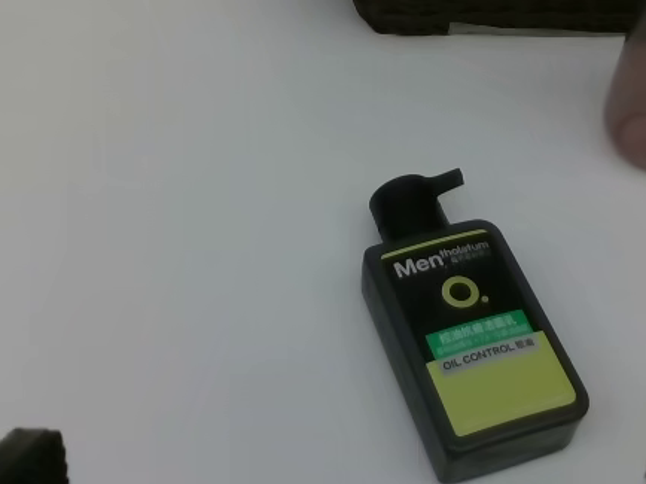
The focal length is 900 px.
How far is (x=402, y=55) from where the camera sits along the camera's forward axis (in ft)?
1.765

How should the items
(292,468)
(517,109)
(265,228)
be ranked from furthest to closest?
(517,109), (265,228), (292,468)

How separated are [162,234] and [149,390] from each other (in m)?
0.087

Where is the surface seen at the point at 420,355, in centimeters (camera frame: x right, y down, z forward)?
(4.1, 4.7, 37.6)

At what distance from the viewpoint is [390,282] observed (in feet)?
1.297

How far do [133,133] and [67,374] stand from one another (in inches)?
5.88

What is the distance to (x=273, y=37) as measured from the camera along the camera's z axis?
0.546 metres

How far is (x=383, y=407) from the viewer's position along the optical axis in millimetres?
402

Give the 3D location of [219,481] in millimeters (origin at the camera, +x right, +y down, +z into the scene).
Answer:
(-43, 101, 382)

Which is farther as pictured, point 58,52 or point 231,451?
point 58,52

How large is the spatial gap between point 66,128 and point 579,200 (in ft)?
0.921

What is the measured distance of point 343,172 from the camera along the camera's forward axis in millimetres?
484

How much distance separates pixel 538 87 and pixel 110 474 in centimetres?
31.6

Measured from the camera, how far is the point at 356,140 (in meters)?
0.498

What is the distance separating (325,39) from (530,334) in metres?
0.248

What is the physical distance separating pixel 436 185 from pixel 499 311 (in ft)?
0.251

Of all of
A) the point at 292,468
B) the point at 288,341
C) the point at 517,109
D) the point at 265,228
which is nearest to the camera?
the point at 292,468

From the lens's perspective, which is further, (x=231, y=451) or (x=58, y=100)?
(x=58, y=100)

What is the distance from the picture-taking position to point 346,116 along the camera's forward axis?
1.668ft

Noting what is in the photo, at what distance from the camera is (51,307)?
433 mm

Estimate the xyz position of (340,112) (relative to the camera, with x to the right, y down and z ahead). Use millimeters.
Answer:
(10, -73, 510)

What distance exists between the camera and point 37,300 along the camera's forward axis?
435mm

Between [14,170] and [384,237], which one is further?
[14,170]
